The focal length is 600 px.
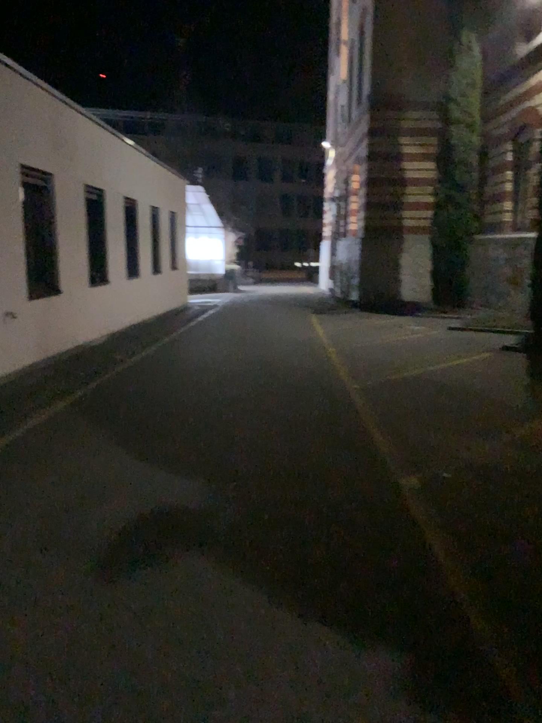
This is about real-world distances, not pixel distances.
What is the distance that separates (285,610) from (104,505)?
5.49 feet

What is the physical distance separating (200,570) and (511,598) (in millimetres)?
1472

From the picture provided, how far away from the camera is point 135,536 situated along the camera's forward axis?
3430mm

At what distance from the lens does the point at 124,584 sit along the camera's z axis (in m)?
2.89

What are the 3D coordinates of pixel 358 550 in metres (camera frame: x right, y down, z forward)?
(0.48, 1.06, 3.24)

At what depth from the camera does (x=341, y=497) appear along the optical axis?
400cm

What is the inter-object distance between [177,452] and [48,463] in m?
1.02

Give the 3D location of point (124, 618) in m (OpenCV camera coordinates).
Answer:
(-0.63, 1.15, 2.61)

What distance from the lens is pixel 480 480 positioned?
14.0 feet

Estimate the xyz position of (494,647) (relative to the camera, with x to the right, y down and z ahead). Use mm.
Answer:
(894, 1169, 2408)

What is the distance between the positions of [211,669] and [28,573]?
1.27 metres

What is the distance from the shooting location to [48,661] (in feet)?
7.64

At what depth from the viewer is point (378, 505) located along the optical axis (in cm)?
384

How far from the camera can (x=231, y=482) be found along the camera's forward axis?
429 centimetres

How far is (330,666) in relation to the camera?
229 cm

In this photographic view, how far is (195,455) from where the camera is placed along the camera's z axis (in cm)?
491
